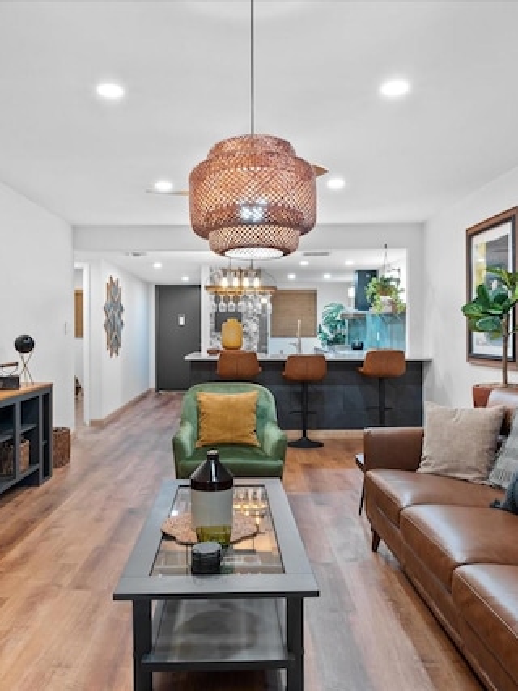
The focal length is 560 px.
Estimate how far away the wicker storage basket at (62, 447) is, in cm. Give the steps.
Edges: (62, 426), (62, 467)
Actual size ≈ 37.3 cm
Size in the image = 467 − 426 = 41 px
Depth = focal length × actual size ÷ size in the image = 560 × 37.3 ÷ 41 = 509.5 cm
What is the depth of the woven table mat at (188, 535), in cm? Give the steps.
Edges: (161, 529), (259, 529)
Actual size ≈ 38.0 cm
Size in the image = 259 − 161 = 98 px
Depth = focal length × actual size ÷ size in the image = 560 × 38.0 ÷ 98 = 217.1 cm
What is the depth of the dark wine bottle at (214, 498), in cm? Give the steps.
Edges: (212, 450), (210, 541)
Actual size ≈ 33.4 cm
Size in the image = √((212 − 210)² + (541 − 450)²) = 91 px
Depth = focal length × actual size ÷ size in the image = 560 × 33.4 ÷ 91 = 205.5 cm
